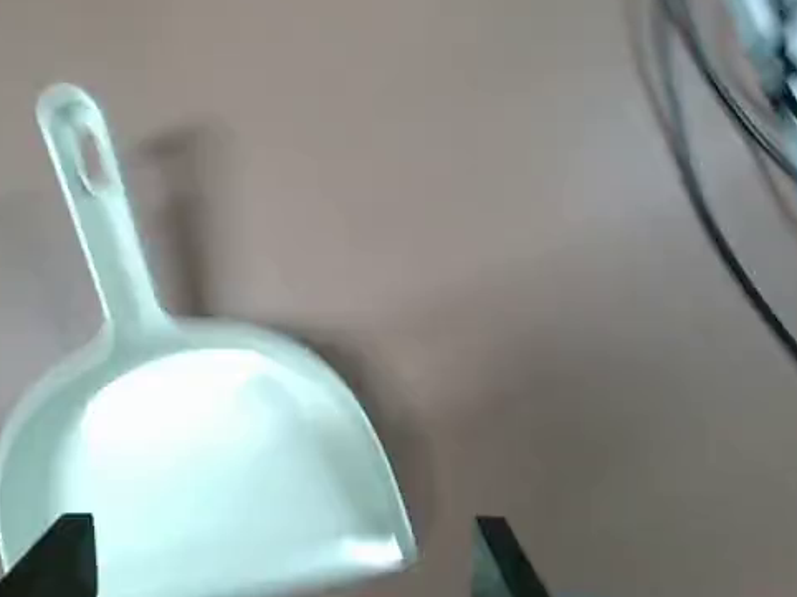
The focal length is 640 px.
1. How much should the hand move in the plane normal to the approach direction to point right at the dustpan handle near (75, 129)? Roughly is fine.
12 cm left, 12 cm up
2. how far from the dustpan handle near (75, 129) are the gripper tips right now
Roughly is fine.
26 cm
